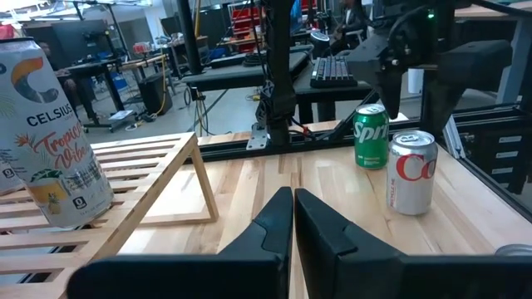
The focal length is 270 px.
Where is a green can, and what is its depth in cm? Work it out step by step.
Location: (370, 120)
Edge pixels: (371, 104), (371, 169)
Span in the image = 169 - 104 = 65 px
Real span: about 12.9 cm
Depth = focal length * real span / span in the image = 270 * 12.9 / 65 = 53.6 cm
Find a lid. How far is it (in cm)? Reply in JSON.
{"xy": [409, 138], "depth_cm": 39.5}
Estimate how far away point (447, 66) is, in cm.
27.1
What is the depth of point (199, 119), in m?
1.305
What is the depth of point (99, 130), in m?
3.849
